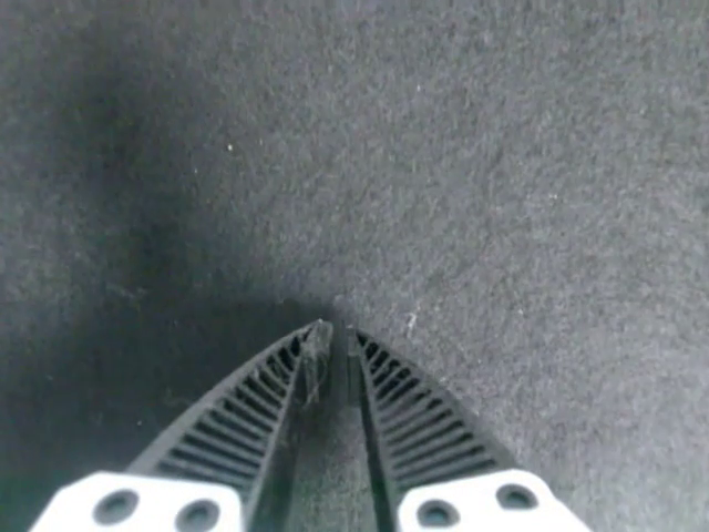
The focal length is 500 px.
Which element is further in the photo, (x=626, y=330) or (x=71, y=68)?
(x=71, y=68)

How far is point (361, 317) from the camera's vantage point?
0.136 metres

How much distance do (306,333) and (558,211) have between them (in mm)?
75

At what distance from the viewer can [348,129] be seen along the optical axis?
0.466 ft

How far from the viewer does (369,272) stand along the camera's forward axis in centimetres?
13.7

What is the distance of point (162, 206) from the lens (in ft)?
0.473

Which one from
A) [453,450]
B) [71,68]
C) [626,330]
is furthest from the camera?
[71,68]

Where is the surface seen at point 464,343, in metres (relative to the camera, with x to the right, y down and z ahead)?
(0.026, 0.020, 0.133)

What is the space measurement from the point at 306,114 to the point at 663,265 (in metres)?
0.105

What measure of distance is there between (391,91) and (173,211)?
71mm

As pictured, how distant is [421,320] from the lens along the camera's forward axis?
0.441ft

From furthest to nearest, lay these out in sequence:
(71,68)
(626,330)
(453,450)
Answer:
(71,68)
(626,330)
(453,450)

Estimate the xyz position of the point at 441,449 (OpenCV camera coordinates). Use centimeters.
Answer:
(1.3, 3.2, 8.7)

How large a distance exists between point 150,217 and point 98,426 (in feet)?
0.195

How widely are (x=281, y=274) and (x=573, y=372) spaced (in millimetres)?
82

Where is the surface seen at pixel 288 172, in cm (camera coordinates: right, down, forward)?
(-2.2, -2.7, 14.2)

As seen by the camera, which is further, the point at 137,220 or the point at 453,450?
the point at 137,220

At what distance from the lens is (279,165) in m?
0.142

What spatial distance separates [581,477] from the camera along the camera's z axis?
0.128 metres

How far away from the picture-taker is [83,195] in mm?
146

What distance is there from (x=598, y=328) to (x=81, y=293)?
0.468 ft

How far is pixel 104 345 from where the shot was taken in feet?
0.464

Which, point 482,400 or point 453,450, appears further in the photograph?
point 482,400
